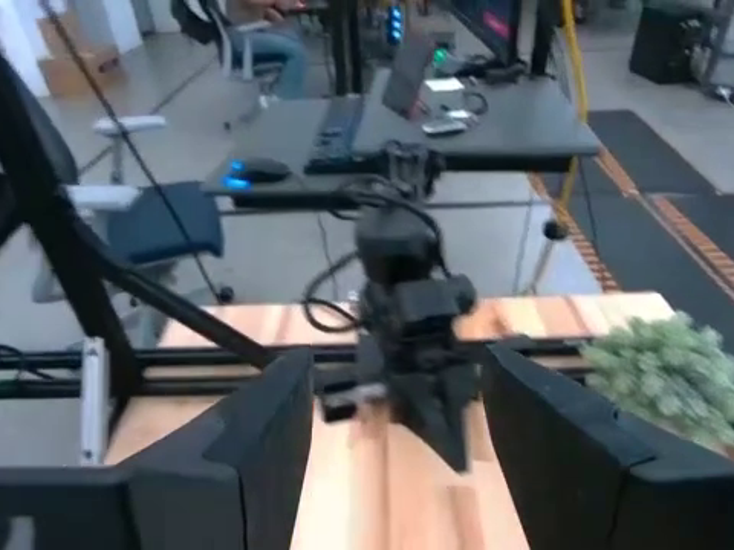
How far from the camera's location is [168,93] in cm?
508.5

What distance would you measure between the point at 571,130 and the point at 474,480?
72.8 cm

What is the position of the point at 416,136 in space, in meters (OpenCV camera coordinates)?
(0.097, -0.273, 0.981)

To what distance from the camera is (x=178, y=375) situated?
671mm

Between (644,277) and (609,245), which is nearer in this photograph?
(644,277)

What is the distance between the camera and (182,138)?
4011 mm

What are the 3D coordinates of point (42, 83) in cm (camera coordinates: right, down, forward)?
(-308.7, -182.4, 461.3)

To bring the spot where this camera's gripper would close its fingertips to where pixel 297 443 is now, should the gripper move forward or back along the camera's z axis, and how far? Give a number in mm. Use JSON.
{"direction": "back", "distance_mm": 24}

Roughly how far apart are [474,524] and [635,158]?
344.7cm

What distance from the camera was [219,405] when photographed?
72mm

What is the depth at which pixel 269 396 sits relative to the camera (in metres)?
0.077

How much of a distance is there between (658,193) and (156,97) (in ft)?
15.091

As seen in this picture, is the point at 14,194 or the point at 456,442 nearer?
the point at 456,442

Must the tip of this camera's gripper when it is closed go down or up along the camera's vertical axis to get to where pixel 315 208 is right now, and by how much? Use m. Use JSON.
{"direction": "up", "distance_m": 0.156}

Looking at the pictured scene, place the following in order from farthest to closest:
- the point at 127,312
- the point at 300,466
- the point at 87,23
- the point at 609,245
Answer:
1. the point at 87,23
2. the point at 609,245
3. the point at 127,312
4. the point at 300,466

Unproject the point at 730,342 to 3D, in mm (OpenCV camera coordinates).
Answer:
(1369, 257, 1879)

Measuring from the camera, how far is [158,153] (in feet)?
12.412

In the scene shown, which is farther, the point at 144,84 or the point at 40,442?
the point at 144,84

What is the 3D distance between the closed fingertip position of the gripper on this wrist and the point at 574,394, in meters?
0.038

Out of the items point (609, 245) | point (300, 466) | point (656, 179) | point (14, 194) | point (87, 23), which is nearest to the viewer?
point (300, 466)

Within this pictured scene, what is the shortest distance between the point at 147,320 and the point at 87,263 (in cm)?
21.9

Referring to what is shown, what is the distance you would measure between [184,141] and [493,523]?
4.019 m

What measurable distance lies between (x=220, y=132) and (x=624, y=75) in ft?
12.979

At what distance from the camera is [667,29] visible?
4.526 m

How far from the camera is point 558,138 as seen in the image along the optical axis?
0.945 metres

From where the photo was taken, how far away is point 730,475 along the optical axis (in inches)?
1.92

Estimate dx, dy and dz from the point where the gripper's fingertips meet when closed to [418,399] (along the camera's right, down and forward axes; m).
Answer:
(0.032, 0.079, 0.281)
